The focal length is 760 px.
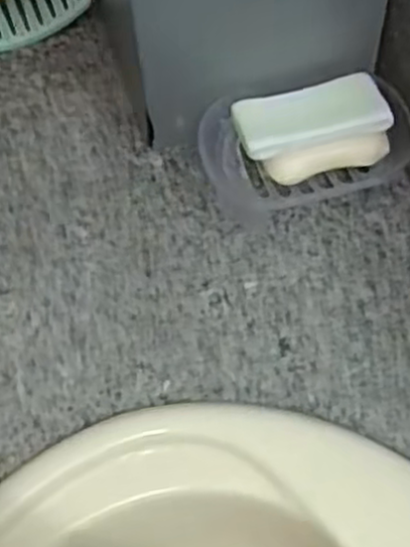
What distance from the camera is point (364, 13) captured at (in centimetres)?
71.2

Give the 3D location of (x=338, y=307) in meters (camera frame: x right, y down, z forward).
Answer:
(0.095, 0.024, 0.546)

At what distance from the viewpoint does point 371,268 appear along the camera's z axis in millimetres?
561

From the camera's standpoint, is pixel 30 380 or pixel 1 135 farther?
pixel 1 135

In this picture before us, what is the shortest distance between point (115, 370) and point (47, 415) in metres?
0.05

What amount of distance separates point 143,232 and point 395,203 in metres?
0.20

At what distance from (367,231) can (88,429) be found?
251 millimetres

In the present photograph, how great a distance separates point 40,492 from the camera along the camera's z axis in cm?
47.1

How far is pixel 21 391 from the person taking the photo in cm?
51.6

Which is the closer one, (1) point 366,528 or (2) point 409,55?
(1) point 366,528

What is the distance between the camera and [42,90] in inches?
24.92

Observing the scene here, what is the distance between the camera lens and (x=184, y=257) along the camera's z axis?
1.853 feet

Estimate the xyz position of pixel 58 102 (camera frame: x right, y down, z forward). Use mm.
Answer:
(-120, -139, 628)

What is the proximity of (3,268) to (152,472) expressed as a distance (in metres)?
0.19

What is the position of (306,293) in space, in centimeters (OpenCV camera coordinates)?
(7.3, 1.4, 55.1)

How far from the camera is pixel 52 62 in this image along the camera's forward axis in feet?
2.12

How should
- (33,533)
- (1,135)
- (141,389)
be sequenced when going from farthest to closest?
(1,135) > (141,389) > (33,533)

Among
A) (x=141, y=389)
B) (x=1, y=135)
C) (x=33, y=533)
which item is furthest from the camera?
(x=1, y=135)

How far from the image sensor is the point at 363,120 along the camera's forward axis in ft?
1.76

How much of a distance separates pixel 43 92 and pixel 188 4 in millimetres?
157

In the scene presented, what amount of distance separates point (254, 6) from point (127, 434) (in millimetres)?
418

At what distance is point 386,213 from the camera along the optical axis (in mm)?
583

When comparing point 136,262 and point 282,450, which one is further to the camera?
point 136,262
